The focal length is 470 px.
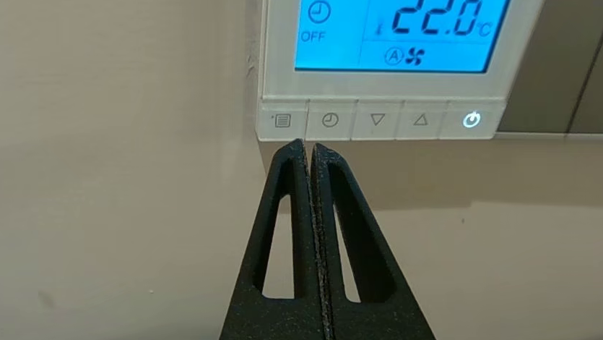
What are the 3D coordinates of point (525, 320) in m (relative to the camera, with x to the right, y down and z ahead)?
(0.126, 0.085, 0.271)

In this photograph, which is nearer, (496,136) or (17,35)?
(17,35)

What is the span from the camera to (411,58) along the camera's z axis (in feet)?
0.499

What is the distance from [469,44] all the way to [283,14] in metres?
0.061

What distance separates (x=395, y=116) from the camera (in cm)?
16.1

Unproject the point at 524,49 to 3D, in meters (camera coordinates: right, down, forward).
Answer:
(0.073, -0.039, 0.158)

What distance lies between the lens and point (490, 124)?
170mm

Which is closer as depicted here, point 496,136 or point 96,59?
point 96,59

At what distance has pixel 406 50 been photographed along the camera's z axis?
0.150 metres

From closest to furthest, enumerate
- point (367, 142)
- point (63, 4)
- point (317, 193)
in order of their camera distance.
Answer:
point (317, 193) → point (63, 4) → point (367, 142)

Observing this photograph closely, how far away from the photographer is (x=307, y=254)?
0.303ft

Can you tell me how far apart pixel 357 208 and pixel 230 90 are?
78 millimetres

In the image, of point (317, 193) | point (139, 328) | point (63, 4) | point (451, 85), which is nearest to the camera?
point (317, 193)

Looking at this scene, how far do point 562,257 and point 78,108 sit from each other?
23.7 centimetres

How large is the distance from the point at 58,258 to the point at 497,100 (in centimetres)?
18.1

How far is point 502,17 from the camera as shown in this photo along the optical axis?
15.1 cm

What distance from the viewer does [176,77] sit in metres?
0.157

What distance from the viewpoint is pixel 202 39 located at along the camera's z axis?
152 mm

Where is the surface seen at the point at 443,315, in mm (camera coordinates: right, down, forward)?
(75, 78, 255)

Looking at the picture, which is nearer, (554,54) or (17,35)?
(17,35)

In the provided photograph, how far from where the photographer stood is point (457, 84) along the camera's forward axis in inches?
6.30

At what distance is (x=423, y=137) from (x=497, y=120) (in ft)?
0.089

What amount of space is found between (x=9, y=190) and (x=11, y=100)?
1.49 inches
